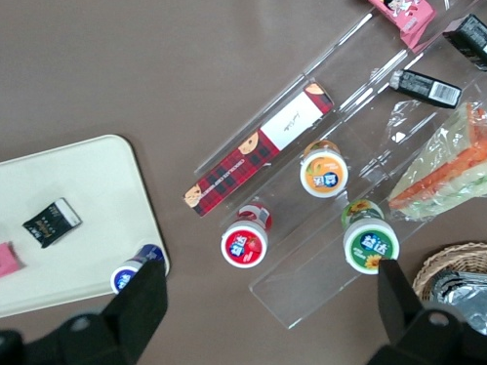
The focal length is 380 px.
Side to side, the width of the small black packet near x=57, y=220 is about five centimetres.
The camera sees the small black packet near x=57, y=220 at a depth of sixty-one centimetres.
